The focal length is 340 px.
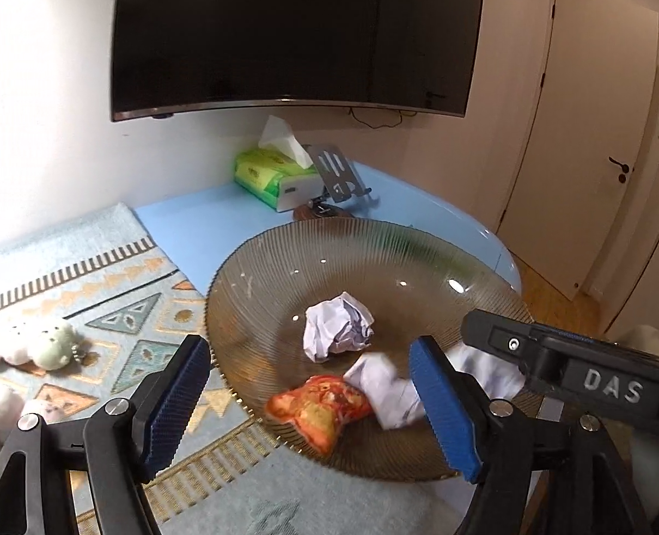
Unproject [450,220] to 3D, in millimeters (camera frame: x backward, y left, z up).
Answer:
(-422, -160, 60)

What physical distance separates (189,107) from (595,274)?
2602mm

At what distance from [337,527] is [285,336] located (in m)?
0.17

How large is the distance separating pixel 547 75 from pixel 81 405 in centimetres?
256.7

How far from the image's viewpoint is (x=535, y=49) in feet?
4.66

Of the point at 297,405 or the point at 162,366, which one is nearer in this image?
the point at 297,405

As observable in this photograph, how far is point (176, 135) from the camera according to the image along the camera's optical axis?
0.43 m

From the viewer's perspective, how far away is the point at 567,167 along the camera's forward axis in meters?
1.75

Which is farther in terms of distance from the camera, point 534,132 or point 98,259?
point 534,132

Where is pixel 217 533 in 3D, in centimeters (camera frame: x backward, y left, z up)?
(-14.8, 6.4, -16.4)

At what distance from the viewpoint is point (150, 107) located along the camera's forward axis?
29.1 cm

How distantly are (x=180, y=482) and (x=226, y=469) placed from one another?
0.108 ft

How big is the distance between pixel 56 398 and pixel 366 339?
0.27m

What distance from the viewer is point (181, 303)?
0.30 meters

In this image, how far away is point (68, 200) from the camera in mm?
346

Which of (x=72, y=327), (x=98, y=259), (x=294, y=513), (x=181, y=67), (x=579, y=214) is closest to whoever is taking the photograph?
(x=294, y=513)

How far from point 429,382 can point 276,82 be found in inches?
16.73

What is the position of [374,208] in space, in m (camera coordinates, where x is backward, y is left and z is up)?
(-0.497, -0.069, 0.088)

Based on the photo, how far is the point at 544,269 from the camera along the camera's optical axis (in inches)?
81.95

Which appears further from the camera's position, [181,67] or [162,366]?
[181,67]

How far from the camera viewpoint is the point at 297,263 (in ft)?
1.02

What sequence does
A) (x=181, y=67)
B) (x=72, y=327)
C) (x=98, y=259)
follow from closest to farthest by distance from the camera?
(x=72, y=327)
(x=181, y=67)
(x=98, y=259)

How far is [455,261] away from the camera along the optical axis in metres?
0.33
